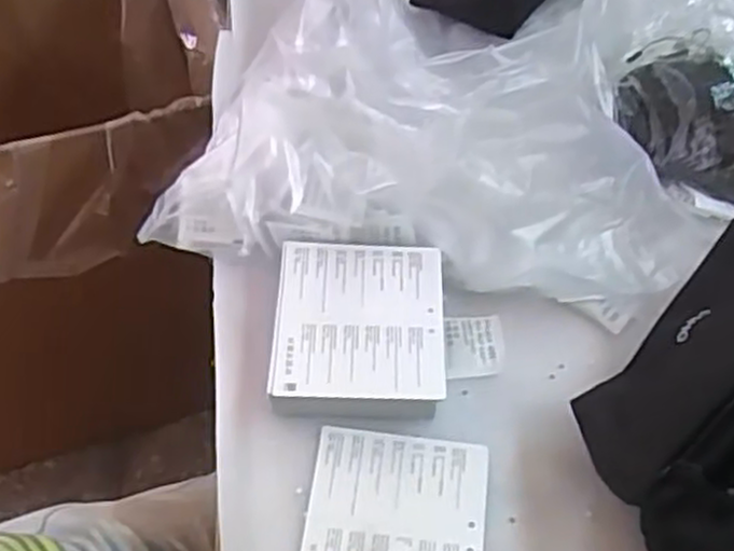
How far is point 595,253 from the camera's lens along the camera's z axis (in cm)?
44.8

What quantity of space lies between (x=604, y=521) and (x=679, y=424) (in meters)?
0.08

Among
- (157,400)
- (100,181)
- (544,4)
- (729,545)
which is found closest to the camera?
(729,545)

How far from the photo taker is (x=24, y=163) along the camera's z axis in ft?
2.62

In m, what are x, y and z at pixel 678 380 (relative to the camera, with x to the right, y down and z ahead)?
(0.153, 0.051, 0.397)

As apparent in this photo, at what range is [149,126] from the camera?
0.82 metres

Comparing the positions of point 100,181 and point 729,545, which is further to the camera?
point 100,181

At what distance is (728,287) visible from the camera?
0.43 m

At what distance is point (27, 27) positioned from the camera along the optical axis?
45.92 inches

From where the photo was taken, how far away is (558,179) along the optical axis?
1.443 ft

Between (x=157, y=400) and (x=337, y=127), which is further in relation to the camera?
(x=157, y=400)

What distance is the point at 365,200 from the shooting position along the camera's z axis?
1.541ft

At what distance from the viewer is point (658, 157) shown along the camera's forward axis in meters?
0.53

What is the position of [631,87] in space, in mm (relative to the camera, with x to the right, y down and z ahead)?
(172, -122, 530)

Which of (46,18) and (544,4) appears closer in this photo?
(544,4)

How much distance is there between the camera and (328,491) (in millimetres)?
420

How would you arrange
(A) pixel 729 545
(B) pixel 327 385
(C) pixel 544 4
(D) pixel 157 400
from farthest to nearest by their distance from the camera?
(D) pixel 157 400, (C) pixel 544 4, (B) pixel 327 385, (A) pixel 729 545

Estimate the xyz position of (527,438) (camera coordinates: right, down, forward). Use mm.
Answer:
(88, 89, 445)

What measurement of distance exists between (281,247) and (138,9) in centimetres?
78.4

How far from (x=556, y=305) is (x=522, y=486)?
11.6cm

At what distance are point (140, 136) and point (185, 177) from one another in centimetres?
34.2

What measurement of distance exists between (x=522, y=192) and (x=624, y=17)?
210 mm

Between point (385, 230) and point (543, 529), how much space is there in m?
0.19
